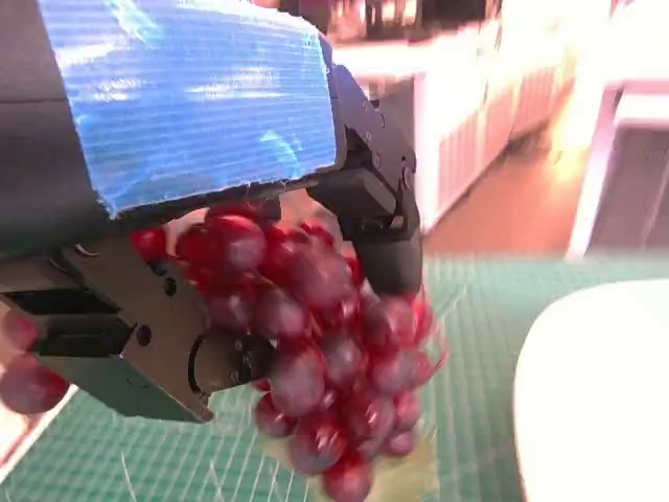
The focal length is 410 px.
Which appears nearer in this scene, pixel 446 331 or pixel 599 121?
pixel 446 331

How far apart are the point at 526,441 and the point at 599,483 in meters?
0.07

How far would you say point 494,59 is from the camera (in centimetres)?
182.5

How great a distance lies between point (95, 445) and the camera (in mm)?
253

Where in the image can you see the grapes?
[315,345]

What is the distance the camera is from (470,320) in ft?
1.05

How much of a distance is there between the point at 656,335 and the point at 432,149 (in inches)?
55.65

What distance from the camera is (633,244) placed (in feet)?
4.34

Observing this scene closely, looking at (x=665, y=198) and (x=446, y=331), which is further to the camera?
(x=665, y=198)

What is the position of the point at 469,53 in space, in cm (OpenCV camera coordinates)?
(54.5, -79.5, 162.0)

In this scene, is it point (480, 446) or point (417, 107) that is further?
point (417, 107)

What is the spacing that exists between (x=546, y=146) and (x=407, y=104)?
4.319 feet

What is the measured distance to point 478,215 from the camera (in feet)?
5.85

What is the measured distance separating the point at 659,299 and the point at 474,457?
13.9 centimetres

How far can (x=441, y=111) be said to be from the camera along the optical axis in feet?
5.04

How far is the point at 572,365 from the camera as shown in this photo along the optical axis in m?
0.22

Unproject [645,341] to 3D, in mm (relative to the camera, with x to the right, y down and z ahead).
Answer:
(182, 51, 236)

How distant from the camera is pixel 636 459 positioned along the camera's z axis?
0.21m
